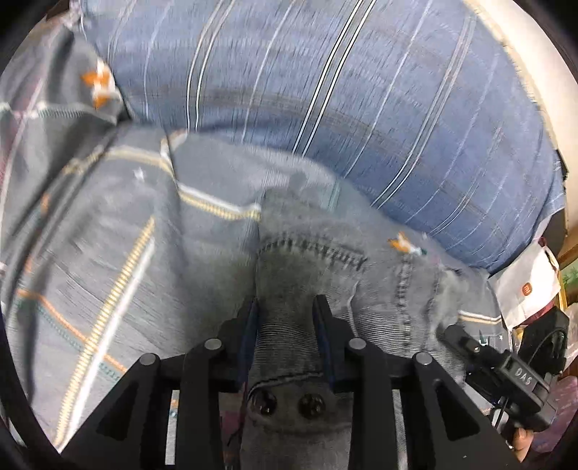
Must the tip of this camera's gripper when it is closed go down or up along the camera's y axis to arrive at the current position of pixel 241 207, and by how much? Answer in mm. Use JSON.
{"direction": "up", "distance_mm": 71}

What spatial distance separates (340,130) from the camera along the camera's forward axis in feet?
0.87

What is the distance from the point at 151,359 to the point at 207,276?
11.8 centimetres

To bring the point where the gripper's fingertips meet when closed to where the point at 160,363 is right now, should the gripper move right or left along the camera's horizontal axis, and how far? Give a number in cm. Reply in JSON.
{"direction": "left", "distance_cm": 4.6}

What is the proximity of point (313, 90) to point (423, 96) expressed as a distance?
0.16 metres

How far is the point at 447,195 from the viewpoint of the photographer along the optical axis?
1.048 feet

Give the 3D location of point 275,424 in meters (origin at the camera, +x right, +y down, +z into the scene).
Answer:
(-0.006, 0.095, 0.086)

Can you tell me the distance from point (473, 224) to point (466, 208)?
2.34 inches

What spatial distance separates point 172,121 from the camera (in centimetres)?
25.9

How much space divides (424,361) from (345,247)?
0.11 m

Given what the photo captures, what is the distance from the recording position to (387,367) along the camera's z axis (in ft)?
0.20

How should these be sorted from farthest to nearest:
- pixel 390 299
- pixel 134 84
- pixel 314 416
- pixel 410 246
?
1. pixel 410 246
2. pixel 134 84
3. pixel 390 299
4. pixel 314 416

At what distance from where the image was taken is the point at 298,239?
6.08 inches

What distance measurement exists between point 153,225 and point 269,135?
19.1 cm

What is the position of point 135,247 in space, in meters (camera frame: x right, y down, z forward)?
(-0.132, 0.005, 0.161)

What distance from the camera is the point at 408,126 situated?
25.3 cm

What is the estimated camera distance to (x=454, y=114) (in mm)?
228

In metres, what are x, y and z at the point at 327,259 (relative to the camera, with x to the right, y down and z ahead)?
(0.028, 0.012, 0.151)

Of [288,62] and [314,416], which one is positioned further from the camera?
[288,62]

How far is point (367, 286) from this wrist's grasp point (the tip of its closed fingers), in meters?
0.07

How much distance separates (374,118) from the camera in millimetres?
250

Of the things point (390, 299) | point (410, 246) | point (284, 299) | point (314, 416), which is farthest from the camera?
point (410, 246)

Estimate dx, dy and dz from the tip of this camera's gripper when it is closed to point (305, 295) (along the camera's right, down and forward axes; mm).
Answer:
(12, -2, 2)

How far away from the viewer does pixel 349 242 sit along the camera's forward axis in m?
0.16

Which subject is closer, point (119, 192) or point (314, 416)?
point (314, 416)

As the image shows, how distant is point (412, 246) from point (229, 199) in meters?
0.29

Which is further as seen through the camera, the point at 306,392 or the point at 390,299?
the point at 390,299
